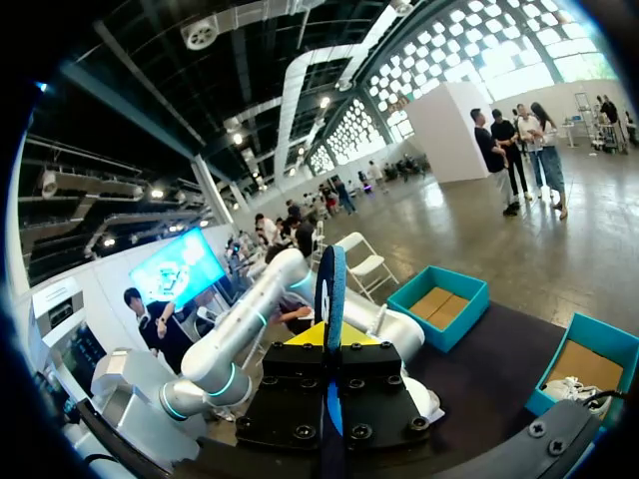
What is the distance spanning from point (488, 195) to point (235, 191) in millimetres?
7993

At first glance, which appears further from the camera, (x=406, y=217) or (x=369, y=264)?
(x=406, y=217)

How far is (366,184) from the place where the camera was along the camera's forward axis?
7546 millimetres

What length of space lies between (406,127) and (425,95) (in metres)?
1.98

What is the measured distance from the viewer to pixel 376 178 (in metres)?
7.52

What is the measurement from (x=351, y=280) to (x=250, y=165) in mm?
6339

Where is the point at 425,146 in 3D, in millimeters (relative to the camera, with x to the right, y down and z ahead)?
(2811, -3016, 5454)

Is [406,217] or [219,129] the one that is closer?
[406,217]

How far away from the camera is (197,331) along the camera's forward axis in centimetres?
277.6

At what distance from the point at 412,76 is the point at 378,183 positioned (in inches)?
163.99

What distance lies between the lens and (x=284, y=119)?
5.74 m

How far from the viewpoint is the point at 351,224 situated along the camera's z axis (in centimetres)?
601.7

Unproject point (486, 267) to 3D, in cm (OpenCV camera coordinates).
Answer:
(173.4, 25.6, 191.3)

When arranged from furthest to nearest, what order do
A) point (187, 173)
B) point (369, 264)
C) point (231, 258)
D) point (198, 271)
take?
point (187, 173), point (231, 258), point (369, 264), point (198, 271)

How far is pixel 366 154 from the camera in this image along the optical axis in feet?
24.36

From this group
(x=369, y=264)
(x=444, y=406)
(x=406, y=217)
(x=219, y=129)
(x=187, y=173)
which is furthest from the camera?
(x=187, y=173)

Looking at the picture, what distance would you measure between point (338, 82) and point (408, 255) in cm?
598.6

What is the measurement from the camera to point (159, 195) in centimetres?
507.8

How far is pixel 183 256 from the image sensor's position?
1.87 metres

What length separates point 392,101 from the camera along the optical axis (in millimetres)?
5914

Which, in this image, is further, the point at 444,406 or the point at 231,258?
the point at 231,258

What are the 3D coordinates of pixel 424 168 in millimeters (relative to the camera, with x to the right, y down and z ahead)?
(3364, -2840, 6861)

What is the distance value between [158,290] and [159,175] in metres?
5.45
